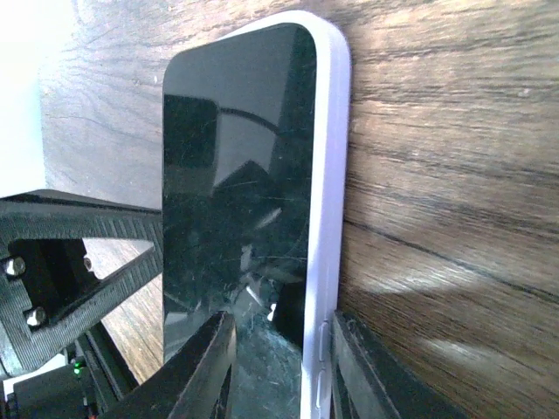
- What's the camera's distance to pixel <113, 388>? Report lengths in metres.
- 0.308 metres
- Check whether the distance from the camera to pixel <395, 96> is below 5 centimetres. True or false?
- false
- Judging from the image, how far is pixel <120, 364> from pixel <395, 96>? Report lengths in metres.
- 0.335 metres
